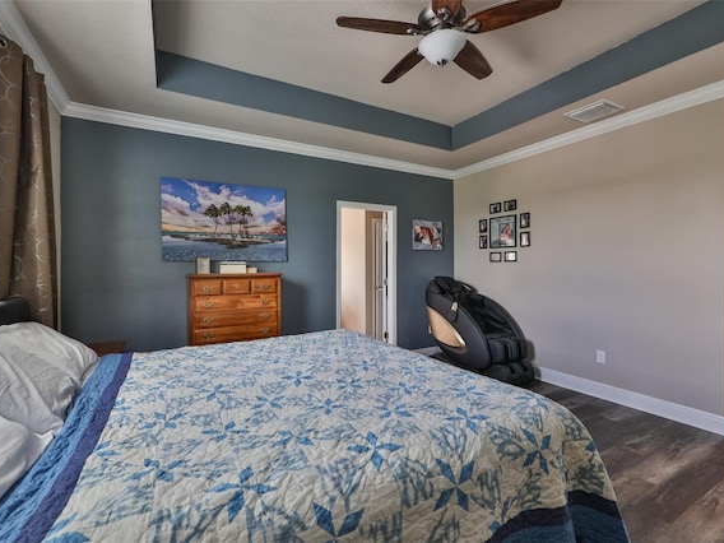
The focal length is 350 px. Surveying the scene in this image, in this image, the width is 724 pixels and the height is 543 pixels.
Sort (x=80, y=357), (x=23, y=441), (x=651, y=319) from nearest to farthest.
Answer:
(x=23, y=441)
(x=80, y=357)
(x=651, y=319)

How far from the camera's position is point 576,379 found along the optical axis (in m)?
3.55

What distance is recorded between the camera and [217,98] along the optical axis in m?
2.86

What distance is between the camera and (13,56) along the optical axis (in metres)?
1.93

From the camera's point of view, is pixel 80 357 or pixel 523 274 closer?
pixel 80 357

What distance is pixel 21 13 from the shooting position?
1.94 m

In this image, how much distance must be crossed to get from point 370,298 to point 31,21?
4423 mm

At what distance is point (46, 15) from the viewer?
198 cm

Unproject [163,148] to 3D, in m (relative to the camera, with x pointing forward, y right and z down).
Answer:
(3.31, -1.84, -1.14)

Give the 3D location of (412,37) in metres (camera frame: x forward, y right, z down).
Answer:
(2.49, 0.36, -1.65)

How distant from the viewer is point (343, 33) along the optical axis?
2429mm

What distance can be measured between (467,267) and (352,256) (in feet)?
6.18

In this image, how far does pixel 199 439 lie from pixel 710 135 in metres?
3.85

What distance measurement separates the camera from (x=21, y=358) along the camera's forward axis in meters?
1.40

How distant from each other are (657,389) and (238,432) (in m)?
3.48

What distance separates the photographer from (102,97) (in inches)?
113

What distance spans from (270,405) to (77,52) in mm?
2607

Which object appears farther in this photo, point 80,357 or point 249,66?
point 249,66

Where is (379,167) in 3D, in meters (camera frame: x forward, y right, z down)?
(4.45, 0.22, -1.31)

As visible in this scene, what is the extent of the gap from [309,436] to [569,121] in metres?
3.55

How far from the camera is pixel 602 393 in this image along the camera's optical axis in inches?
131

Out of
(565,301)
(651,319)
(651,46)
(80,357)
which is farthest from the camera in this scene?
(565,301)

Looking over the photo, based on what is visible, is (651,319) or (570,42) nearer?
(570,42)
